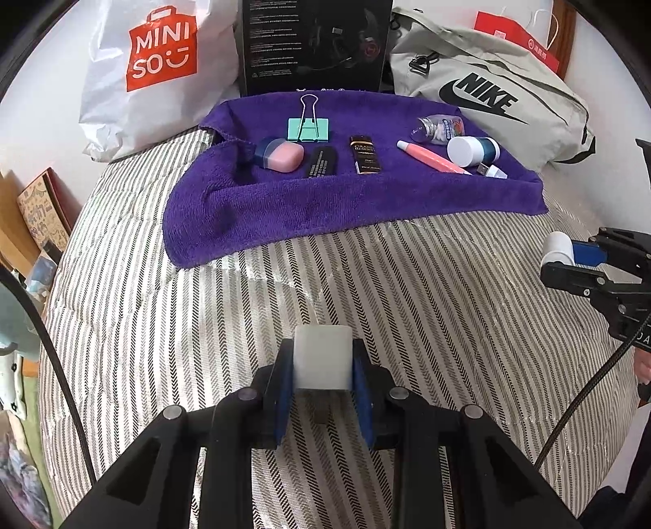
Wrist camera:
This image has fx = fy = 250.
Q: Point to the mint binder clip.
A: [309, 125]
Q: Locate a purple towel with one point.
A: [326, 204]
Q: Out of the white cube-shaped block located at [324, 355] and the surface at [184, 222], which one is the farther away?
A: The surface at [184, 222]
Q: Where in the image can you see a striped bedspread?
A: [244, 324]
